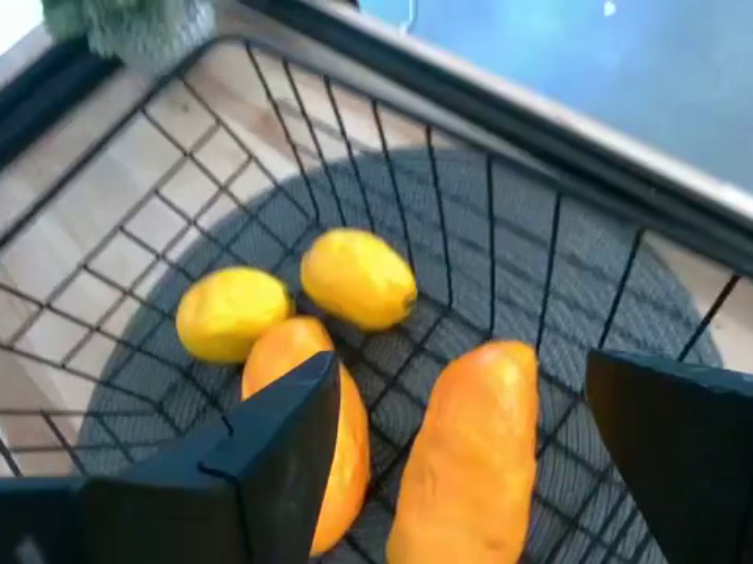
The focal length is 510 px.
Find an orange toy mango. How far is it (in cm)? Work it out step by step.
Location: (463, 508)
Endpoints: (412, 446), (534, 465)
Span in the image = √((534 − 412)² + (465 − 446)²) = 123 px
True span ≈ 5.2 cm
Depth = focal length × true span ÷ span in the image = 510 × 5.2 ÷ 123 = 21.6 cm
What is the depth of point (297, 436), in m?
0.078
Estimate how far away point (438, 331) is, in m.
0.291
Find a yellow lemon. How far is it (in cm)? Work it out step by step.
Location: (358, 281)
Endpoints: (307, 251), (413, 303)
Span in the image = √((413 − 307)² + (303 − 251)²) = 118 px
True span ≈ 6.6 cm
Depth = focal length × true span ÷ span in the image = 510 × 6.6 ÷ 118 = 28.5 cm
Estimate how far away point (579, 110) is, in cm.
33.7
